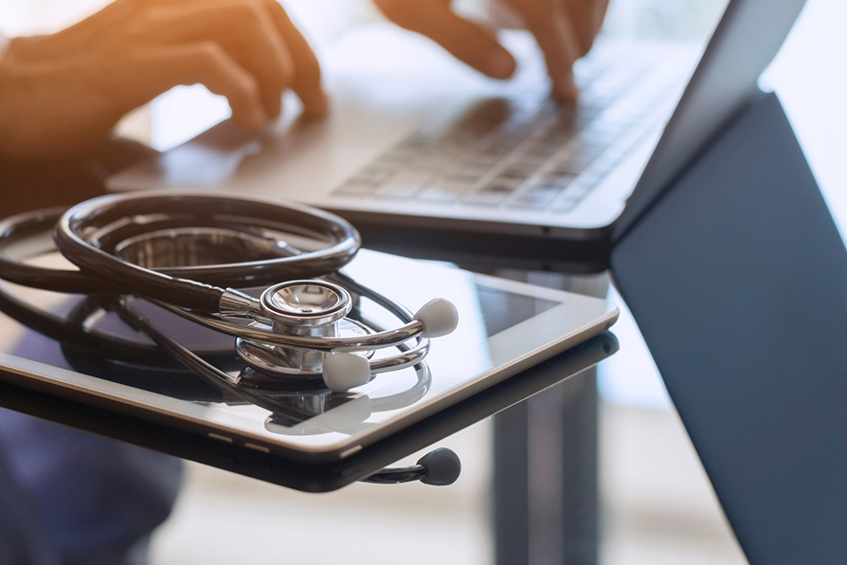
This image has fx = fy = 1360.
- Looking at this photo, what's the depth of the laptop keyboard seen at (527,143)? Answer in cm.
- Maybe 70.5 cm.
